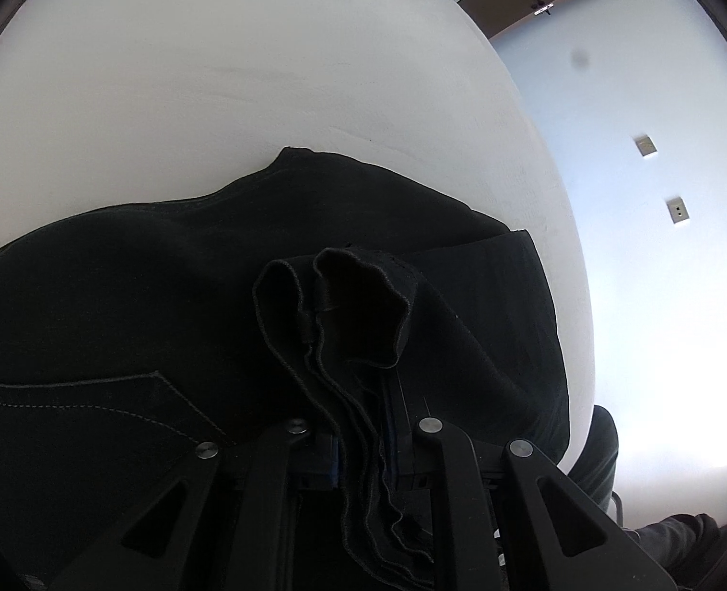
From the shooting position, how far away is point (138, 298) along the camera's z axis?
0.086 metres

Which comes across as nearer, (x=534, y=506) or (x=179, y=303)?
(x=534, y=506)

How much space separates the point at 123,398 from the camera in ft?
0.247

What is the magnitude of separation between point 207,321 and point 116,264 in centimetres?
4.4

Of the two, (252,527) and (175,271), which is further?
(175,271)

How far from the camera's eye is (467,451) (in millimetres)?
70

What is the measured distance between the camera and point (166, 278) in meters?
0.092

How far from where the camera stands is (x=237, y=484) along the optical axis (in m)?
0.065

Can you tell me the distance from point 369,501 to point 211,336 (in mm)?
83

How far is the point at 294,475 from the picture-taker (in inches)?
2.75

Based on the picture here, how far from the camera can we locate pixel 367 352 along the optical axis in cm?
10.2

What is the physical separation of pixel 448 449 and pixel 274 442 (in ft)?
0.162

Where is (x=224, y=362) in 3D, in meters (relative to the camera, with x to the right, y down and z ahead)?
(-0.051, 0.024, 0.098)

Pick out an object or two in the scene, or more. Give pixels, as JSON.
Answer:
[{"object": "pants", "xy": [132, 295]}]

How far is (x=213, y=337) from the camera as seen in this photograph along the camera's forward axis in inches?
3.84

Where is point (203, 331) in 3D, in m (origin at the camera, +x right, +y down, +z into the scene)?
(-0.059, 0.013, 0.096)

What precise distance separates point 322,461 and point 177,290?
7.8 centimetres
